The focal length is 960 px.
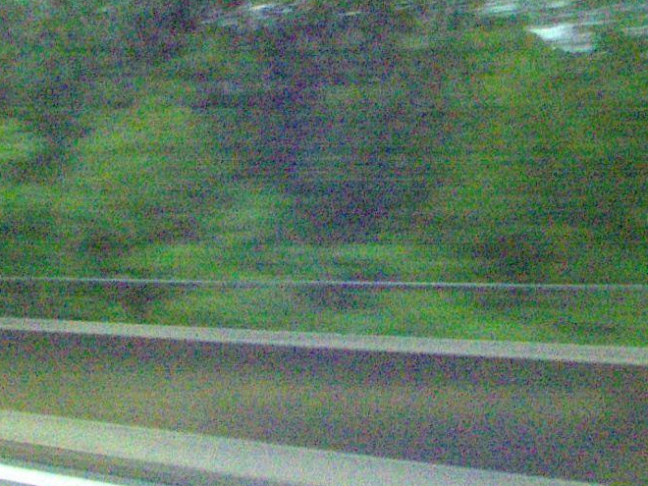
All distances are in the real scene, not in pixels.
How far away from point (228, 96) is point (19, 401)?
1405 centimetres

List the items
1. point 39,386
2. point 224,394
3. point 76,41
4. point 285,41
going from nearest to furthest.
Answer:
point 224,394
point 39,386
point 285,41
point 76,41

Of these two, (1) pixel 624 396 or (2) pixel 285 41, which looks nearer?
(1) pixel 624 396

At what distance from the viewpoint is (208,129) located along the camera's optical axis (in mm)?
23342

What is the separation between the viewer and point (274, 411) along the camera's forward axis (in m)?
6.82

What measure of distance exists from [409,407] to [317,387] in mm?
688

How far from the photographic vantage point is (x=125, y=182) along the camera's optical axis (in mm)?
19430

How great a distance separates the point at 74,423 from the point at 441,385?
329 cm

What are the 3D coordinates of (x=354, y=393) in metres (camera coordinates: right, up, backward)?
(0.21, -0.96, -6.45)

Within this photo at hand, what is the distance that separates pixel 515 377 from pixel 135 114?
59.6 feet

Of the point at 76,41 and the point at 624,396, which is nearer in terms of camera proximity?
the point at 624,396

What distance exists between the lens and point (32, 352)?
8143mm

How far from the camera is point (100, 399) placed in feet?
25.4

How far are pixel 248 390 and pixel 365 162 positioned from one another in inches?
522

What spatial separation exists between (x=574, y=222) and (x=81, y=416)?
38.1 feet

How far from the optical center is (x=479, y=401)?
5.97 m

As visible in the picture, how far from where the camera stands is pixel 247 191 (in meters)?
18.4

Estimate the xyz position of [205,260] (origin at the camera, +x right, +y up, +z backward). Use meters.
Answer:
(-2.22, -0.32, -18.14)

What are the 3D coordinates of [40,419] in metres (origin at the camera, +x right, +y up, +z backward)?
(-2.34, -1.40, -7.97)

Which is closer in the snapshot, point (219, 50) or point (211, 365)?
point (211, 365)

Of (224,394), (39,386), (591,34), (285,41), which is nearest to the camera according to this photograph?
(224,394)

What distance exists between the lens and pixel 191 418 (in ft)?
23.7

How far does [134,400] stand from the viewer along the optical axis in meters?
7.56
